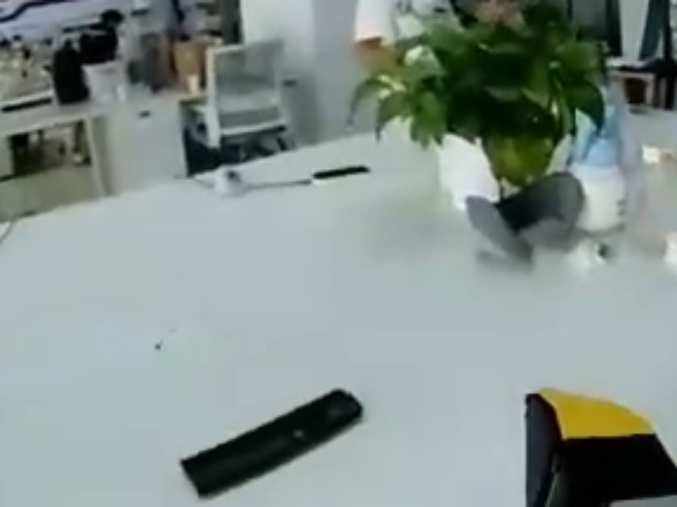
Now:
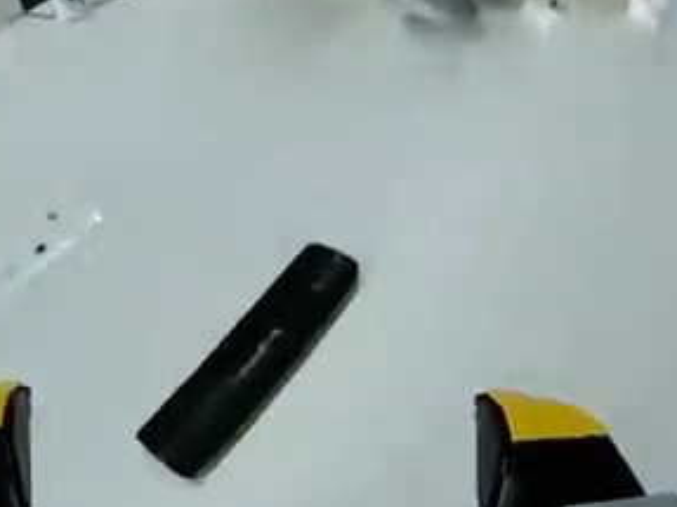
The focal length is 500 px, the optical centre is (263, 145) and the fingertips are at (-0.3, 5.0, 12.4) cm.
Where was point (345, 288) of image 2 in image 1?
[350, 419]
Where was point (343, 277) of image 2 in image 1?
[351, 412]
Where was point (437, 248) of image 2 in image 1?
[425, 410]
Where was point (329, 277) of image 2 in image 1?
[342, 410]
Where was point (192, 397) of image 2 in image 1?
[224, 453]
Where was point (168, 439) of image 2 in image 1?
[200, 470]
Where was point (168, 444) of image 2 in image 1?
[199, 473]
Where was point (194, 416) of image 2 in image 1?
[223, 463]
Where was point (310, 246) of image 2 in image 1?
[335, 390]
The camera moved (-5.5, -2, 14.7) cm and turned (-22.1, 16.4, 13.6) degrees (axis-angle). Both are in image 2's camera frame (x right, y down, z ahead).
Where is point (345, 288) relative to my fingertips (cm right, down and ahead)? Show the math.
In image 1: (350, 419)
Lens distortion: too large to triangulate
Depth ≈ 26.6 cm
Right of the camera ≈ 4.6 cm
Down from the camera ≈ 7.9 cm
Offset = (right, down, depth) - fingertips = (4.6, 7.9, 26.6) - (-0.3, 5.0, 12.4) = (4.9, 2.9, 14.2) cm
Between the fingers? no
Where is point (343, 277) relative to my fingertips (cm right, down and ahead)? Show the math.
In image 1: (351, 412)
Lens distortion: too large to triangulate
Depth ≈ 26.9 cm
Right of the camera ≈ 4.4 cm
Down from the camera ≈ 7.3 cm
Offset = (right, down, depth) - fingertips = (4.4, 7.3, 26.9) - (-0.3, 5.0, 12.4) = (4.7, 2.3, 14.5) cm
Between the fingers? no
